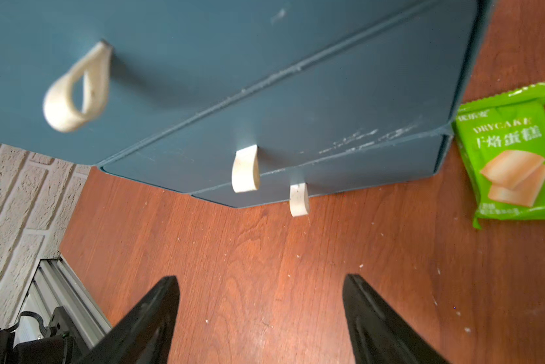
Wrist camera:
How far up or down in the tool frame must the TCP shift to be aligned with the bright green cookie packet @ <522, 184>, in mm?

23 millimetres up

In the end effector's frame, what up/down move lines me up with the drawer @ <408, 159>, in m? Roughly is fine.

0.03 metres up

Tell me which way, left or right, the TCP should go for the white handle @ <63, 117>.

left

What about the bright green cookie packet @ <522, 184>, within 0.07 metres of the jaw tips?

no

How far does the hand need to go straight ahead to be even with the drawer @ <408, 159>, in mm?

approximately 58 millimetres

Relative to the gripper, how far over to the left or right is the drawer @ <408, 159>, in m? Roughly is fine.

0.09 metres right

